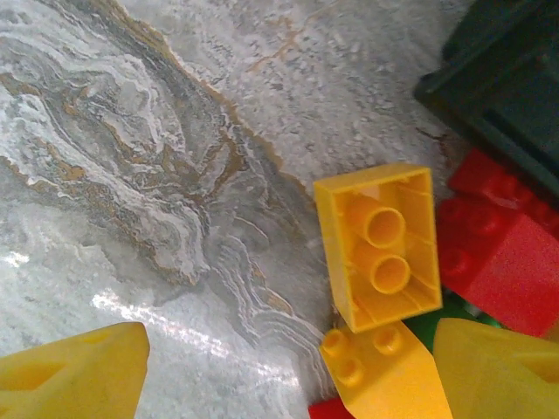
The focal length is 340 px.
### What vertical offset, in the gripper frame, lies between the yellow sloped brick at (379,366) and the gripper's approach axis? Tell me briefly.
21 millimetres down in the wrist view.

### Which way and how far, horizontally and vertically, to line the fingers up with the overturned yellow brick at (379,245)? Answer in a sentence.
Move the gripper 28 millimetres right and 16 millimetres up.

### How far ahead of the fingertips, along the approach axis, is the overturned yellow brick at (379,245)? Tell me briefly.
23 millimetres along the approach axis.

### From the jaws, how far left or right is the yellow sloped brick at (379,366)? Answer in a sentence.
My estimate is 29 millimetres right.

